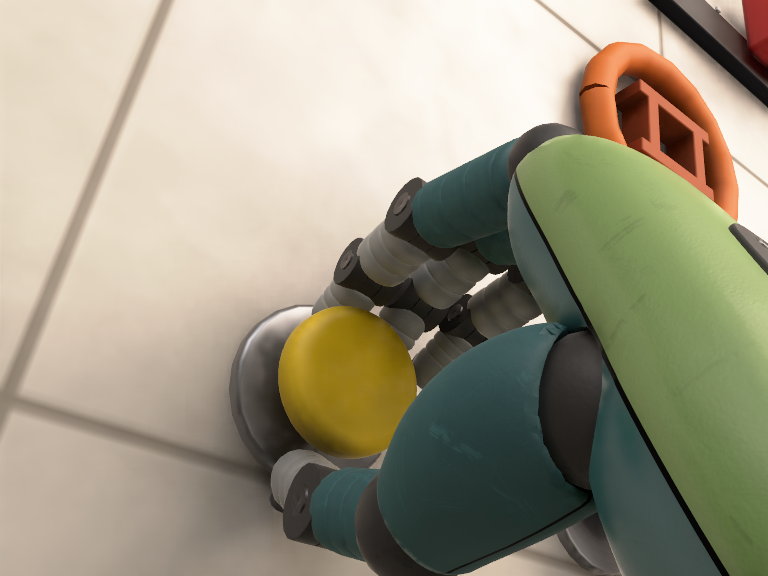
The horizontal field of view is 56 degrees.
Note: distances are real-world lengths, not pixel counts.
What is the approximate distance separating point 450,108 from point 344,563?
0.563 ft

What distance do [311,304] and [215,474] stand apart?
57 millimetres

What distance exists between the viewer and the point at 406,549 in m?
0.120

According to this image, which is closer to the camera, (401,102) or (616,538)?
(616,538)

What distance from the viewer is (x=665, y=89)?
380 mm

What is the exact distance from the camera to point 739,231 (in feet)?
0.346

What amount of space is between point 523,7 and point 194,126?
0.194 meters

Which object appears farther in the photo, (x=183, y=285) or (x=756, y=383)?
(x=183, y=285)

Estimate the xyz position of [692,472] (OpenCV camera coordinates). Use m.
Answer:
(0.033, 0.019, 0.077)

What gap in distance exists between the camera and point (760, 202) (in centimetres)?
42.7

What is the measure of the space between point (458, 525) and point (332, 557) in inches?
3.75

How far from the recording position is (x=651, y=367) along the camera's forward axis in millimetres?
87

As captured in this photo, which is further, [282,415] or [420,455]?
[282,415]

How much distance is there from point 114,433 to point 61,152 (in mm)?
72

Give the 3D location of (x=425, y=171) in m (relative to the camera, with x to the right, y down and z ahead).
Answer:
(0.015, -0.042, 0.262)

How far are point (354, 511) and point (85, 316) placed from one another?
84 mm

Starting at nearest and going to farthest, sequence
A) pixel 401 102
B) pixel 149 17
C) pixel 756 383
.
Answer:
pixel 756 383
pixel 149 17
pixel 401 102

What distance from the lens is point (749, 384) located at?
0.079 meters

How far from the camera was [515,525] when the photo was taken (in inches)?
4.11

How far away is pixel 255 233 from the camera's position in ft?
0.691

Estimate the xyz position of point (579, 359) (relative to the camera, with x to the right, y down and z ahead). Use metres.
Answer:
(0.026, 0.010, 0.097)

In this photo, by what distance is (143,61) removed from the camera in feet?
0.677

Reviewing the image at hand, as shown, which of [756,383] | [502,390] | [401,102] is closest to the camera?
[756,383]
